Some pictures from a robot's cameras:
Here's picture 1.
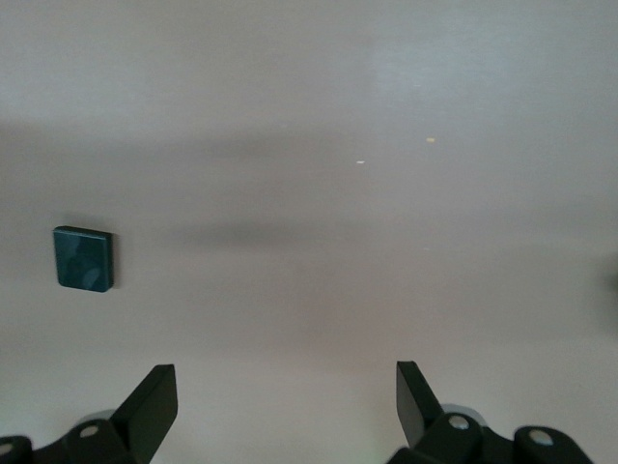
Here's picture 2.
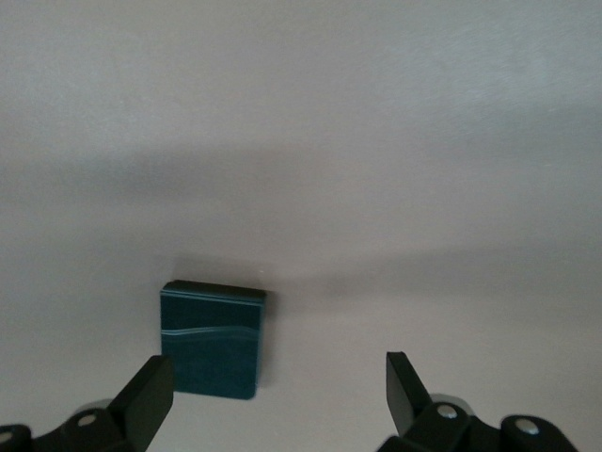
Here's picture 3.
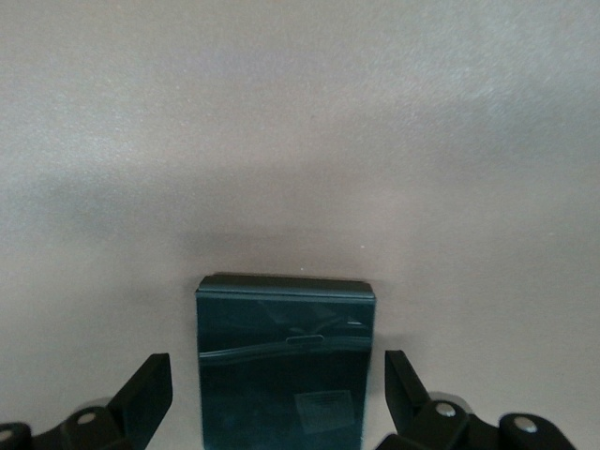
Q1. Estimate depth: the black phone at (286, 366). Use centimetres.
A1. 14.4

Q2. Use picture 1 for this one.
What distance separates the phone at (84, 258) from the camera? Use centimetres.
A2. 49.0

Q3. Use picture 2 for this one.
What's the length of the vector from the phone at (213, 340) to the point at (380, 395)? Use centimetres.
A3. 13.2

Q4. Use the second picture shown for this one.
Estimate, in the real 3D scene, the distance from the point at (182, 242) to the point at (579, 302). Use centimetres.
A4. 27.5

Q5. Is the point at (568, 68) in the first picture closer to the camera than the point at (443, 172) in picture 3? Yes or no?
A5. no

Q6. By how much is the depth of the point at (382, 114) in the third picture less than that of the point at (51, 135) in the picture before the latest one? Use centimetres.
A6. 9.7

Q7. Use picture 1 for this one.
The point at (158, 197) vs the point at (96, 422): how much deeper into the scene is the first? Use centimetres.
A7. 36.6

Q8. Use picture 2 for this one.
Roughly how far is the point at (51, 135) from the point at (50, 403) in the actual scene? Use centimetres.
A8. 21.6

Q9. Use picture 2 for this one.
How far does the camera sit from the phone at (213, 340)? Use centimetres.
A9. 25.1

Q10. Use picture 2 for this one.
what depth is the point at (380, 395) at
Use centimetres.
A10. 27.4

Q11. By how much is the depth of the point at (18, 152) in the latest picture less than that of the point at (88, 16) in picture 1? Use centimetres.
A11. 26.4

